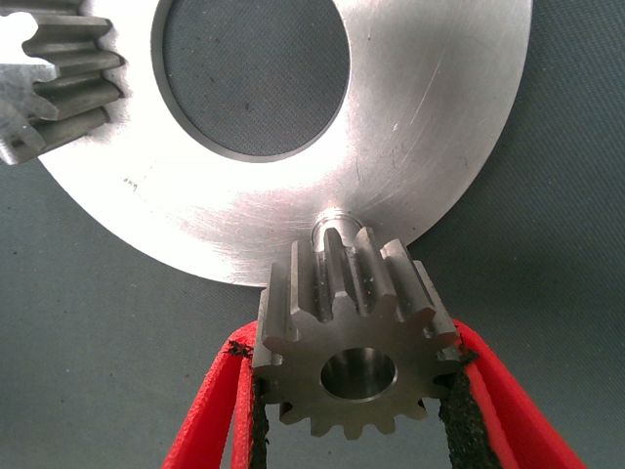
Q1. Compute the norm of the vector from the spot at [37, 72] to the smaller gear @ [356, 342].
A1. about 81 millimetres

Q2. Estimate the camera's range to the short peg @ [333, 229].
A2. about 93 millimetres

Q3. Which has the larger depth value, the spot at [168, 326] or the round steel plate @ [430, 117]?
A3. the spot at [168, 326]

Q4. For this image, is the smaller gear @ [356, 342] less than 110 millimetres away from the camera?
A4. yes

